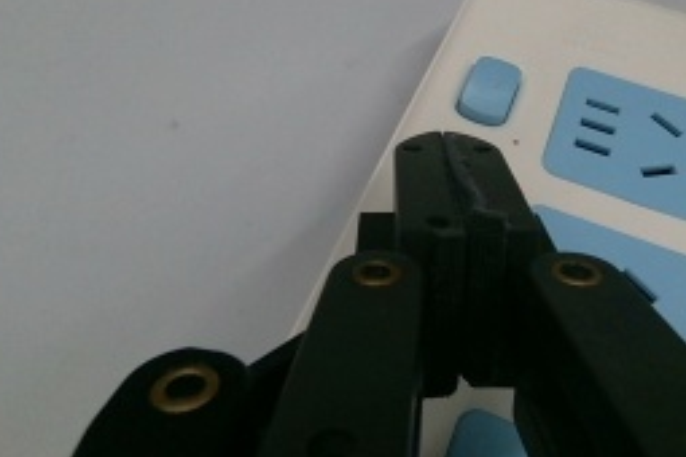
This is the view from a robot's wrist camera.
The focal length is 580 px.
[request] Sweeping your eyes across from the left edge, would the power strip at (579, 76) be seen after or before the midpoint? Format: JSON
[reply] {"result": "after"}
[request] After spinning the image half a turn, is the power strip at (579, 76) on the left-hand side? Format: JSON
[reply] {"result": "yes"}
